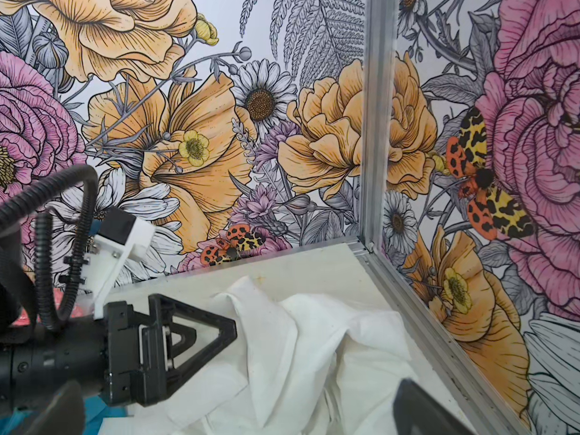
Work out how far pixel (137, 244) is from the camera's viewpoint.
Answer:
25.7cm
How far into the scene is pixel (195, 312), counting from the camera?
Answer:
23.2cm
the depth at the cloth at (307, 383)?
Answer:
33.3cm
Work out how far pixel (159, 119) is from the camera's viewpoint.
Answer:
53.5cm
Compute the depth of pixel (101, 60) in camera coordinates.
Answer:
47.1cm
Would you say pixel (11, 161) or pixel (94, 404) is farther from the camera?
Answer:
pixel (11, 161)
